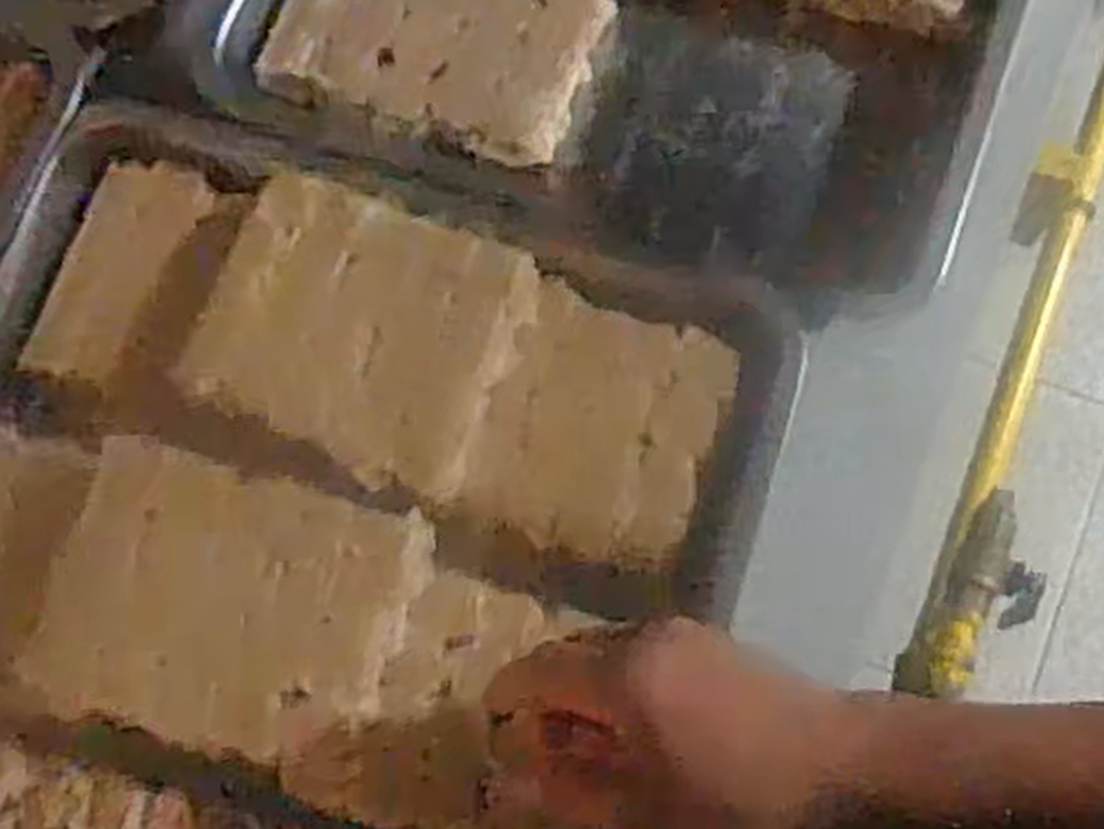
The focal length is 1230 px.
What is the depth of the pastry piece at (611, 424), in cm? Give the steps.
Edge pixels: (649, 319), (557, 560)
Physical size: about 12.5 cm
Size in pixels = sqrt((649 - 557)^2 + (560 - 319)^2) = 258 px
Depth = focal length * physical size / size in pixels = 1230 * 12.5 / 258 = 59.6 cm
